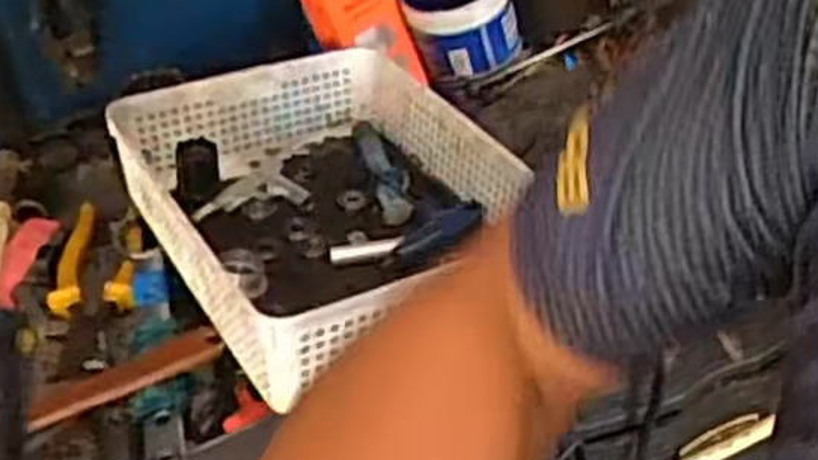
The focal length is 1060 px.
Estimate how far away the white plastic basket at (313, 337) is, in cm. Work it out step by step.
Endpoints: (250, 383), (504, 145)
True size ~ 27.3 cm
Size in pixels = sqrt((504 - 250)**2 + (383 - 145)**2) = 348 px
Distance = focal length * true size / size in pixels = 1060 * 27.3 / 348 = 83.2 cm
